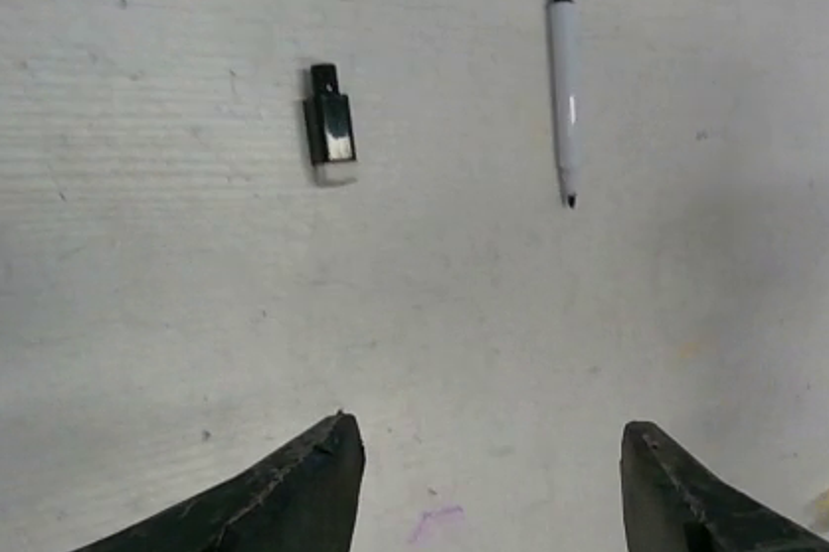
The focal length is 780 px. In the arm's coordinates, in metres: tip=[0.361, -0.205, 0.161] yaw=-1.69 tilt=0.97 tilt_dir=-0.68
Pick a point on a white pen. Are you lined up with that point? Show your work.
White pen: pixel (562, 14)
Going straight down, the gripper lands at: (237, 361)
Error right in the picture ≈ 0.135 m
Error up in the picture ≈ 0.137 m
Picture right, in the arm's axes = (cos(yaw), sin(yaw)) = (cos(-1.69), sin(-1.69)) = (-0.119, -0.993)
Picture up, in the arm's axes = (-sin(yaw), cos(yaw)) = (0.993, -0.119)
Move = error right · picture right + error up · picture up = 0.135 · (-0.119, -0.993) + 0.137 · (0.993, -0.119) = (0.120, -0.150) m
Target = tip + move = (0.361, -0.205) + (0.120, -0.150) = (0.481, -0.355) m
Distance to move = √(0.120² + (-0.150)²) = 0.192 m
Lined up (within 0.02 m)? 0.192 ≥ 0.02, so no
